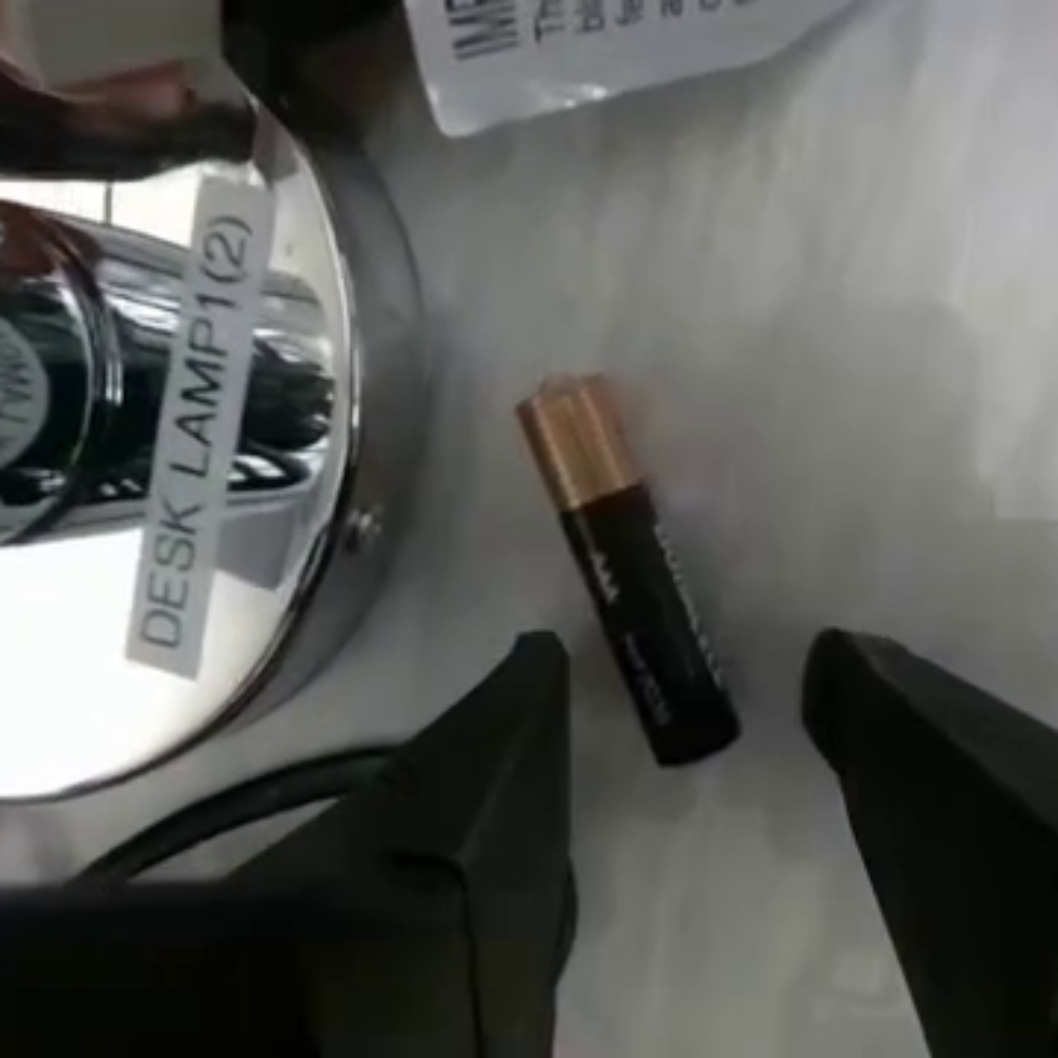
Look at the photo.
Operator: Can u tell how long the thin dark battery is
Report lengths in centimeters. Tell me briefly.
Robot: Around 4.5 centimetres long.
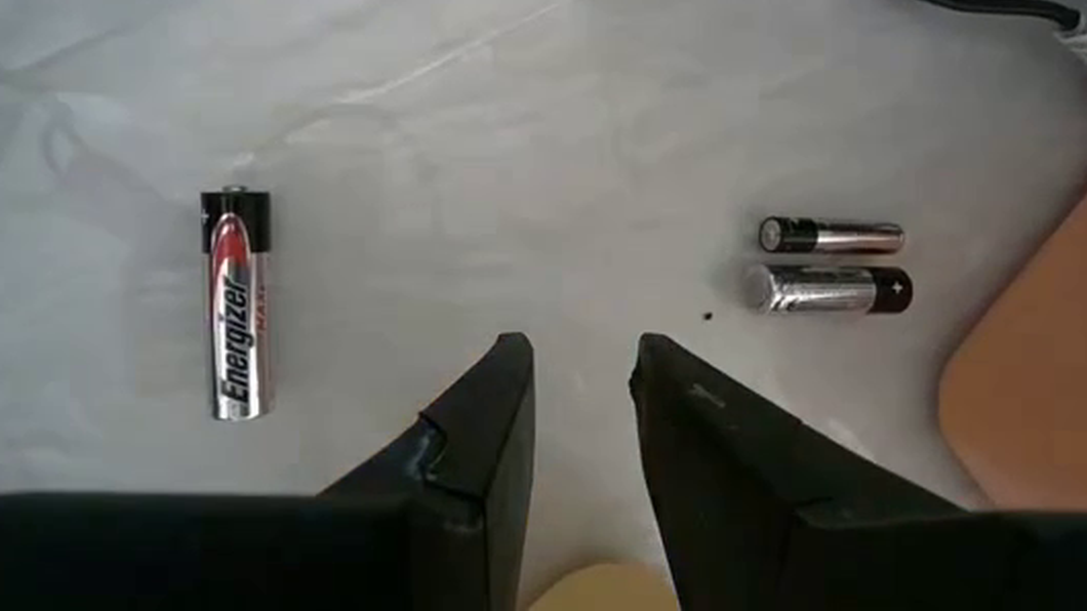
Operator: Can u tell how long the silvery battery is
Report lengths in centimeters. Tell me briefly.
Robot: Around 5.2 centimetres long.
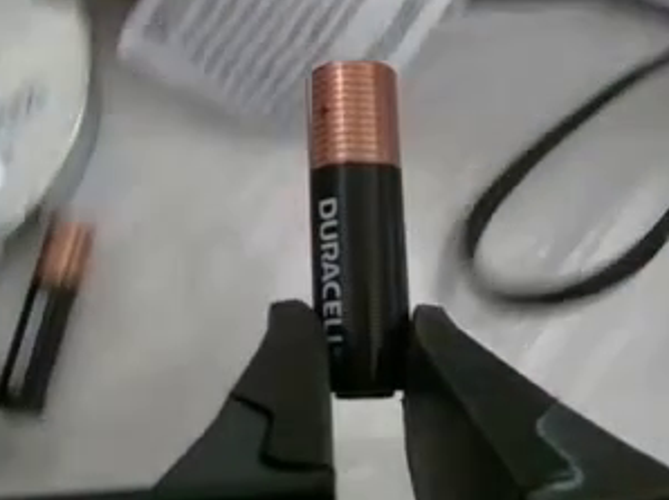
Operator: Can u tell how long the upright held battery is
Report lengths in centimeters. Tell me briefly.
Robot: Around 4.9 centimetres long.
